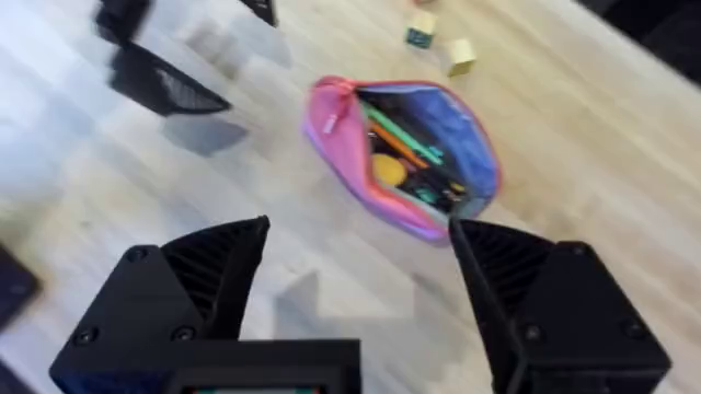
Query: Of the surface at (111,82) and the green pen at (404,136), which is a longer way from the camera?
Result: The green pen at (404,136), by depth.
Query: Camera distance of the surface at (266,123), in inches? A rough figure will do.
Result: About 18 inches from the camera.
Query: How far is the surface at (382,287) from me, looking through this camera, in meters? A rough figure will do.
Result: Estimated at 0.43 meters.
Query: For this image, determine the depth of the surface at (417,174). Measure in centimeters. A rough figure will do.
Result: About 43 centimeters.
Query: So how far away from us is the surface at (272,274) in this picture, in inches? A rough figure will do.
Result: Somewhere near 17 inches.
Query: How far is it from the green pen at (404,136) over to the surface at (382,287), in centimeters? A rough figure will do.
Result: The distance is about 16 centimeters.
